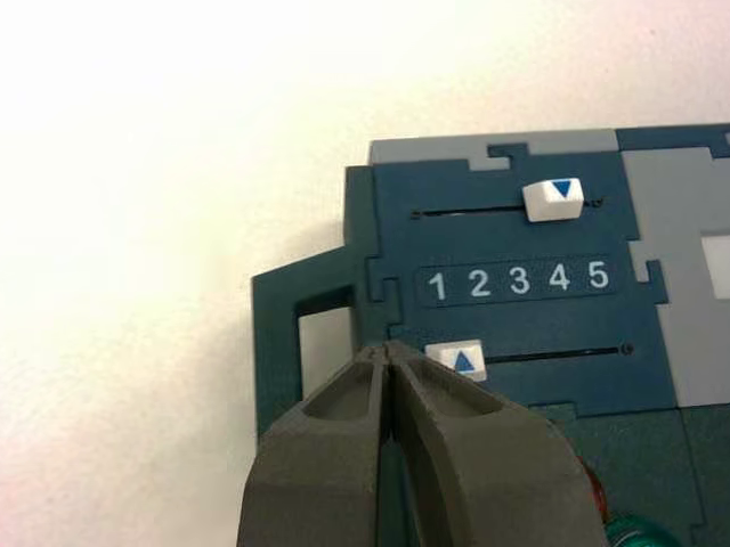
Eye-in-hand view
Query: Which is the far one, the spot at pixel <203, 34> or the spot at pixel <699, 326>? Use a full sentence.
Result: Out of the spot at pixel <203, 34> and the spot at pixel <699, 326>, the one further from the camera is the spot at pixel <203, 34>.
Query: Does the spot at pixel <680, 128> fall at a range of less than 0.1 metres from the camera? Reply YES or NO.
Result: NO
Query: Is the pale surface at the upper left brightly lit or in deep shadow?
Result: It is brightly lit, looking almost washed out.
Query: Of the spot at pixel <511, 122> and the top slider at <553, 199>, which has the smaller depth? Use a full sentence.
Result: In the comparison between the spot at pixel <511, 122> and the top slider at <553, 199>, the closer to the camera is the top slider at <553, 199>.
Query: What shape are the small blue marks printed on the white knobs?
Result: Triangles
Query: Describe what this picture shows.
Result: A dark gripper is positioned over a blue, grey and green board with two white sliding knobs and the numbers 1 to 5, resting on a pale surface.
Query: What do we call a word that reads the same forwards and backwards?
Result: It is called a palindrome.
Query: Is the spot at pixel <460, 268> more in the foreground than the spot at pixel <565, 43>? Reply YES or NO.
Result: YES
